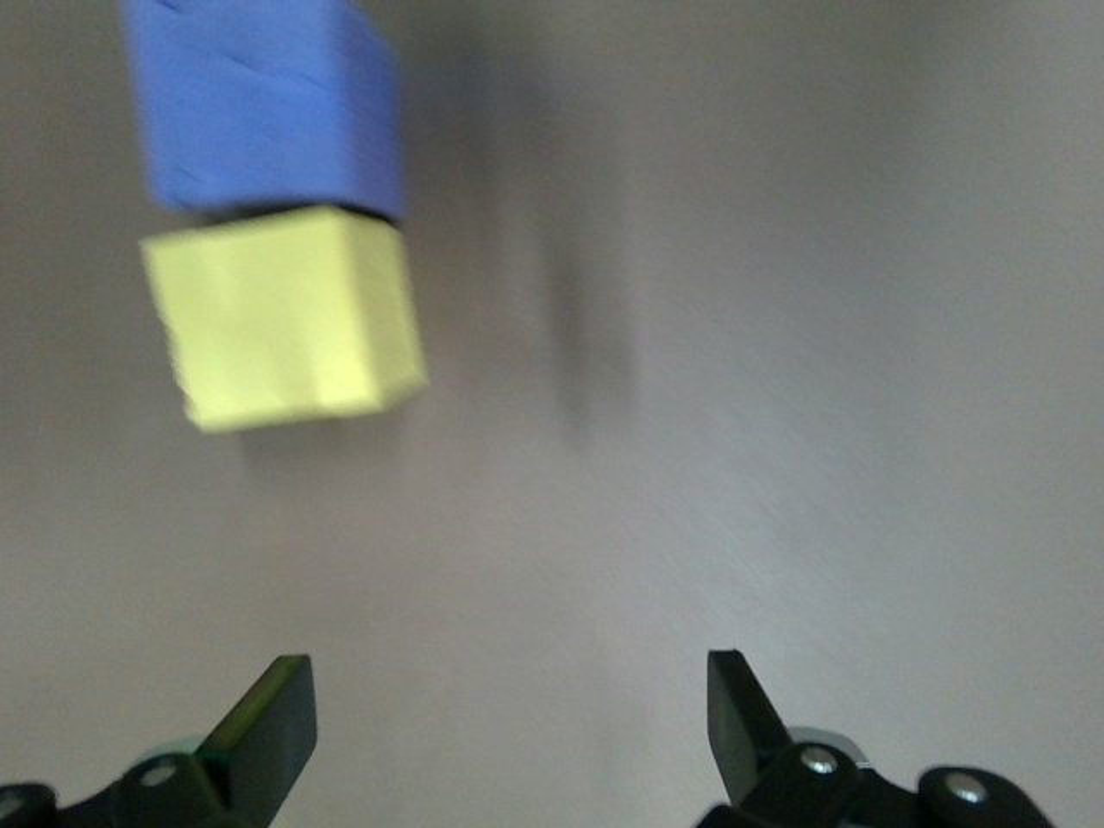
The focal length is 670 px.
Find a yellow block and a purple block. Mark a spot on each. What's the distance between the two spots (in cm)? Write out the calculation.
Yellow block: at (285, 319), depth ≈ 19.7 cm
Purple block: at (268, 104), depth ≈ 18.8 cm
Difference across the image ≈ 6.0 cm
Depth difference = 19.7 - 18.8 = 0.9 cm
Straight-line distance = sqrt(difference across the image^2 + depth difference^2) = sqrt(6.0^2 + 0.9^2) = 6.1 cm
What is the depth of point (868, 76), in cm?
23.2
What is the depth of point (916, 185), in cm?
23.7
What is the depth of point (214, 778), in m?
0.11
